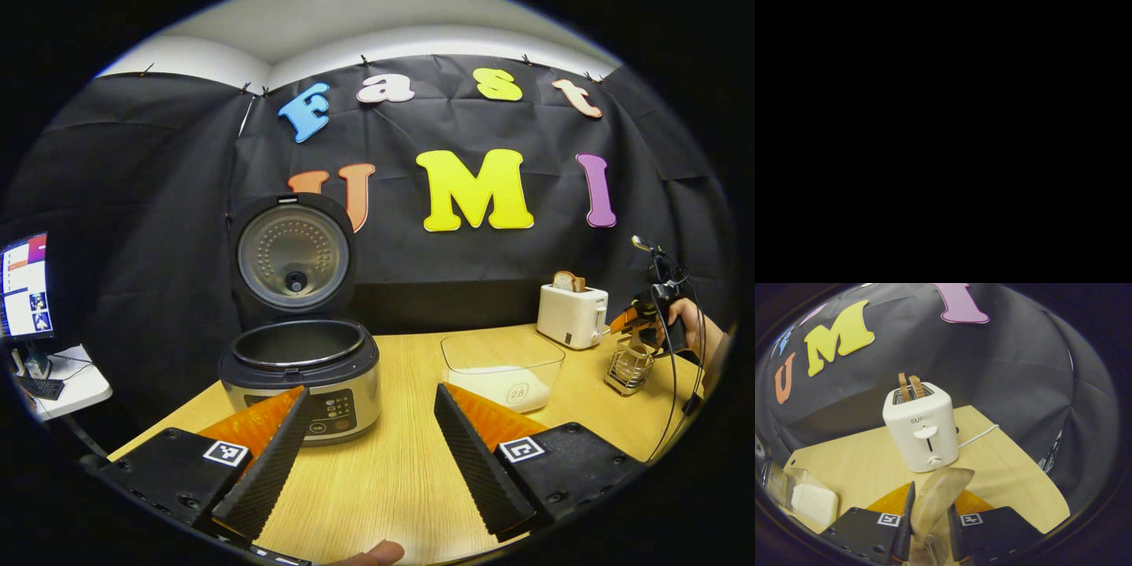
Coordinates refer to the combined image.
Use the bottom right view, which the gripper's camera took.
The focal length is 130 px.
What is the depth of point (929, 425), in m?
0.203
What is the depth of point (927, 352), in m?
0.303
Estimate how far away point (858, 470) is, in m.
0.314
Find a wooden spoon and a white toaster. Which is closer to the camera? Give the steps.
Wooden spoon: at (938, 493), depth ≈ 7.4 cm
White toaster: at (921, 432), depth ≈ 20.5 cm
Compare the depths: 7.4 < 20.5
Answer: wooden spoon
